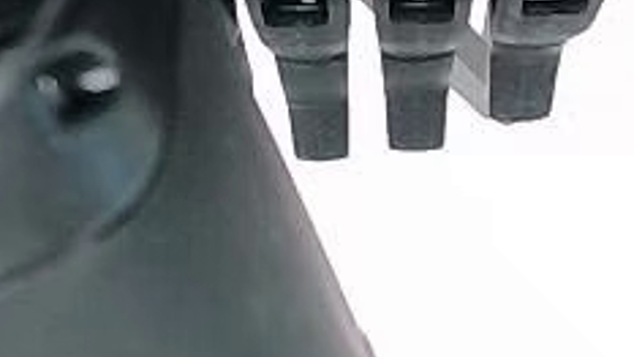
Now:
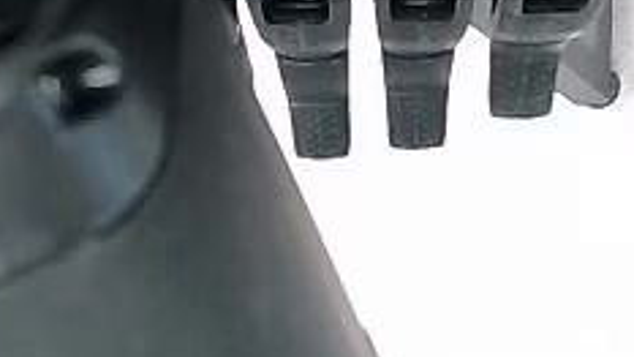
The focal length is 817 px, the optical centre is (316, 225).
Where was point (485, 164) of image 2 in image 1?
[388, 165]
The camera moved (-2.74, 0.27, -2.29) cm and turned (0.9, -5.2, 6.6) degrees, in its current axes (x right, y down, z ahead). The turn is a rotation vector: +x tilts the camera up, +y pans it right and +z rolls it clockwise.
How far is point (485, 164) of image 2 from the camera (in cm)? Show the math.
Same point in image 1: (388, 165)
Lens distortion: small
Without the rotation = (388, 165) rotated by (-0.9, 5.2, -6.6) degrees = (456, 165)
Disparity in x = 456 - 485 = -29 px
Pixels from centre = 456 - 316 = 140 px
Depth = (focal length · move right - pixels from centre · move ahead) / disparity = (817 · (-2.74) - 140 · (-2.29)) / (-29) = (-2238.58 - (-320.6)) / (-29) = -1917.98 / (-29) = 66.1 cm
